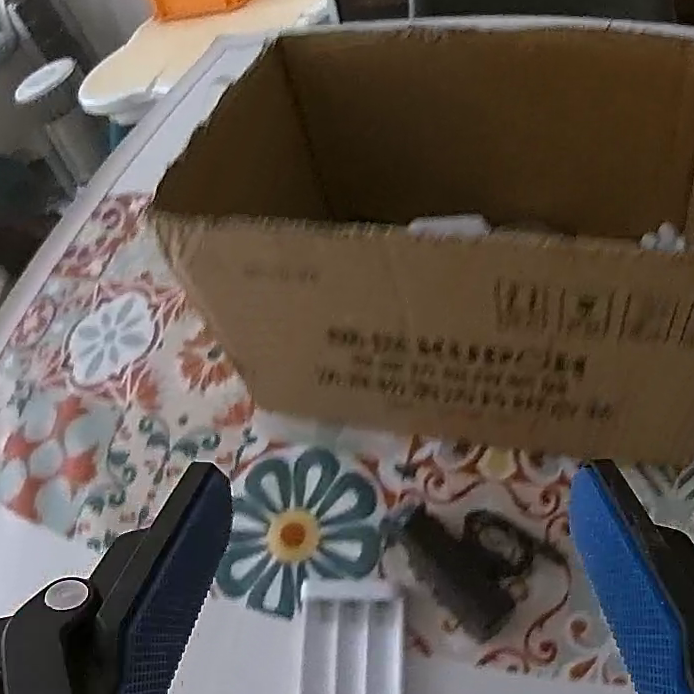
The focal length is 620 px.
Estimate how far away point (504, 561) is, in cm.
25.1
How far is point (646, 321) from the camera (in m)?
0.194
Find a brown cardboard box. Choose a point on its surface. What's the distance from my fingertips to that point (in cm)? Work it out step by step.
Where the fingertips would meet: pixel (405, 484), depth ≈ 12.9 cm
Brown cardboard box: pixel (554, 335), depth ≈ 21.4 cm
Ahead = object depth - fingertip depth = 21.4 - 12.9 = 8.5 cm
Right of the fingertips ≈ 5.3 cm
Down from the fingertips ≈ -2.9 cm
Straight-line distance = √(ahead² + right² + down²) = √(8.5² + 5.3² + (-2.9)²) = 10.4 cm
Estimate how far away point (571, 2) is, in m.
0.802
